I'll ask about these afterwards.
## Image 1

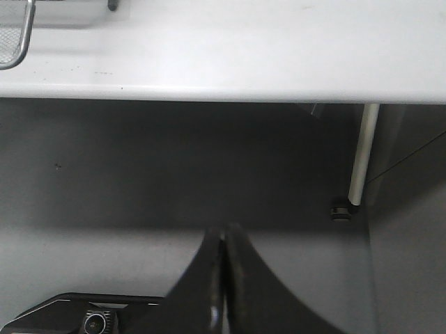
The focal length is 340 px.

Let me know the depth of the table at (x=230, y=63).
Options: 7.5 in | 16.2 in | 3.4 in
16.2 in
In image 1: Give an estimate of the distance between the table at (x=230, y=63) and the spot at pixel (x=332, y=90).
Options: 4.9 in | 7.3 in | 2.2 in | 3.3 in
4.9 in
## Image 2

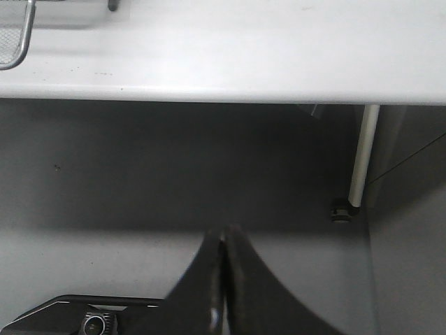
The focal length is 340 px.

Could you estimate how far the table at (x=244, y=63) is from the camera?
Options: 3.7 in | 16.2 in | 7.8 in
16.2 in
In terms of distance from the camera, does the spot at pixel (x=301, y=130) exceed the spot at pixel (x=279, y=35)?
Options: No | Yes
Yes
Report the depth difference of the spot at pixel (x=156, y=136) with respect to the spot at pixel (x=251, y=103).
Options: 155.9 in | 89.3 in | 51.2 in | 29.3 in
29.3 in
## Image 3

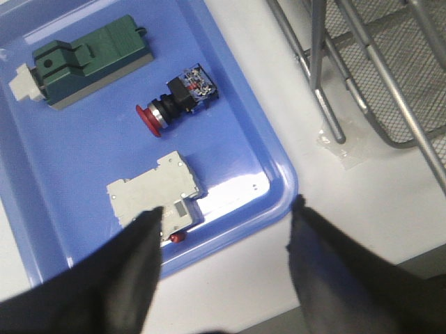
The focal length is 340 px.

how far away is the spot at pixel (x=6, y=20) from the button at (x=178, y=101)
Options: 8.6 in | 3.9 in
8.6 in
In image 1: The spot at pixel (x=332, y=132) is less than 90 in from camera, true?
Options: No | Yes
Yes
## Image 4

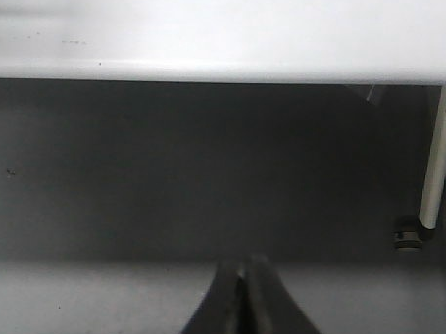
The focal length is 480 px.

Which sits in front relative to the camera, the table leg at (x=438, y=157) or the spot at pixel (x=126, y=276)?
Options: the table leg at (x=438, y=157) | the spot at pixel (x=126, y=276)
the table leg at (x=438, y=157)
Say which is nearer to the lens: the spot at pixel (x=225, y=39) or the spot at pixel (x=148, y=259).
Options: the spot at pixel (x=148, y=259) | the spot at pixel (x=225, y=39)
the spot at pixel (x=225, y=39)
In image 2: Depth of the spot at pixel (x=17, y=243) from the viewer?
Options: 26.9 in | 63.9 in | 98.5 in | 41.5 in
41.5 in
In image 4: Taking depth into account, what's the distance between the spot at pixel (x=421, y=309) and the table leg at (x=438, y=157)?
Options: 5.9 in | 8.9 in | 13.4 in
13.4 in
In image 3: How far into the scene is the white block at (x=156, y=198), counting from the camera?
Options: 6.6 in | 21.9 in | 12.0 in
12.0 in
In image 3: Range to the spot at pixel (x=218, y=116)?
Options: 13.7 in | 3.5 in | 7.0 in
13.7 in
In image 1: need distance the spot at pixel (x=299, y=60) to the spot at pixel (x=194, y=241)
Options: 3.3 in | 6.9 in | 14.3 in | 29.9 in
29.9 in
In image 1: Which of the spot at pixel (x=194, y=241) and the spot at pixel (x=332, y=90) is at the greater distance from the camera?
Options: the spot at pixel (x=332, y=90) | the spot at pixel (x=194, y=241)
the spot at pixel (x=194, y=241)
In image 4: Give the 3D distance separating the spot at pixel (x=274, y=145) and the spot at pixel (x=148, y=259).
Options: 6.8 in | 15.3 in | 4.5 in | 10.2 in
15.3 in
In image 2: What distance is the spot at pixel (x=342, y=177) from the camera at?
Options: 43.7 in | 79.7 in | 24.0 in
43.7 in
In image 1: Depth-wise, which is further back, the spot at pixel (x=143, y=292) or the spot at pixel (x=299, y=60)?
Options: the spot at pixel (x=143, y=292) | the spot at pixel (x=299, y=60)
the spot at pixel (x=143, y=292)
